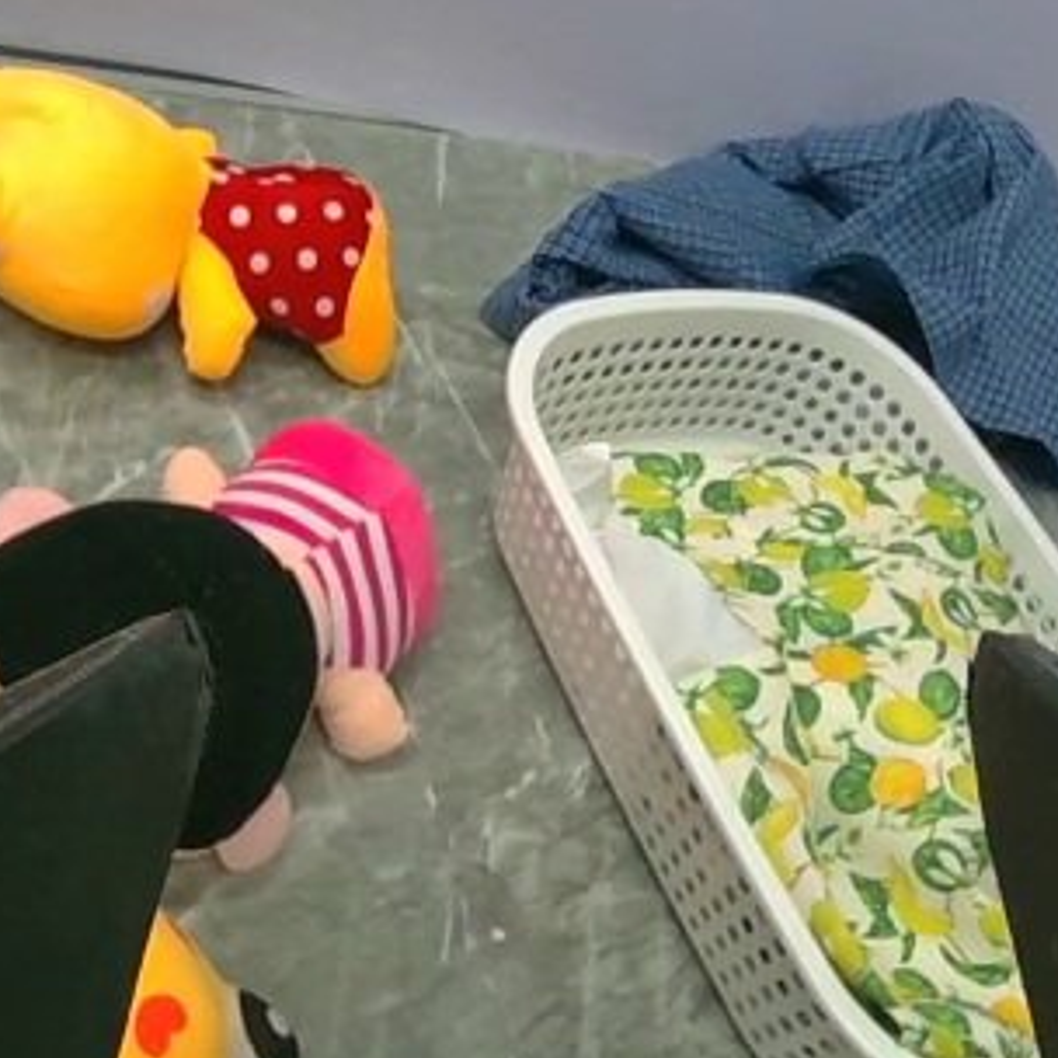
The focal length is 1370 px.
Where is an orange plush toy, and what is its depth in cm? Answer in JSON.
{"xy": [92, 210], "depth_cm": 50.8}
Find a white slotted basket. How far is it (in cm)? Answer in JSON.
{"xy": [694, 367], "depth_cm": 63.4}
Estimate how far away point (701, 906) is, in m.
0.481
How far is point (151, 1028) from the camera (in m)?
0.329
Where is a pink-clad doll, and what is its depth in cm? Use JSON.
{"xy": [339, 513], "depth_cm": 46.2}
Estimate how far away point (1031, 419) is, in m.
0.765
